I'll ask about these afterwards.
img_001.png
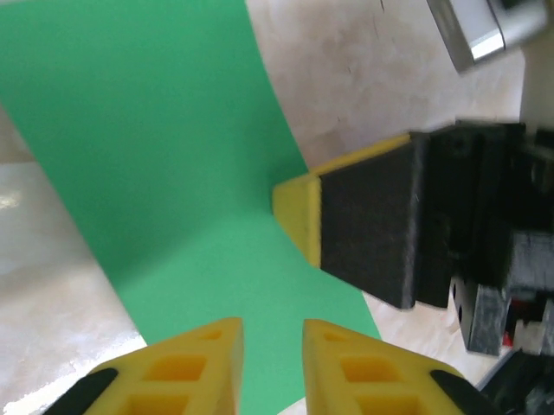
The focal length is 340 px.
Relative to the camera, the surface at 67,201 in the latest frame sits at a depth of 4.7 in.
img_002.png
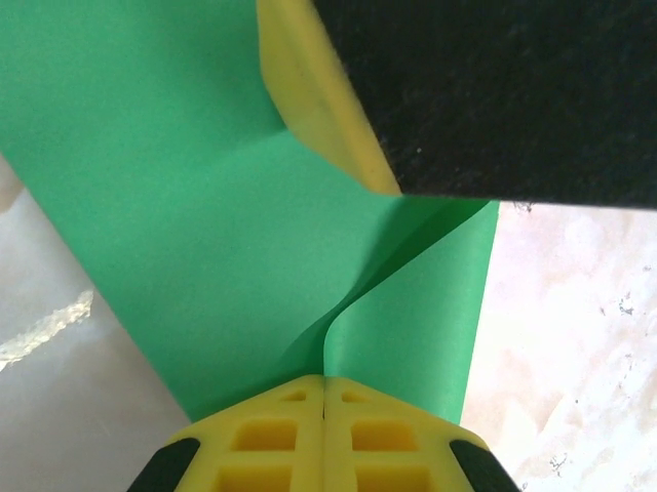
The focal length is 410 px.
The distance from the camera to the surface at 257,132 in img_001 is 6.1 in.
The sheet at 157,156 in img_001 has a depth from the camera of 5.3 in.
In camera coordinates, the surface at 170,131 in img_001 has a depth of 5.3 in.
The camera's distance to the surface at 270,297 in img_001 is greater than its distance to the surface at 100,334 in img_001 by 1.5 in.
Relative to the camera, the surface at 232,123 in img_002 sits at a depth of 3.4 in.
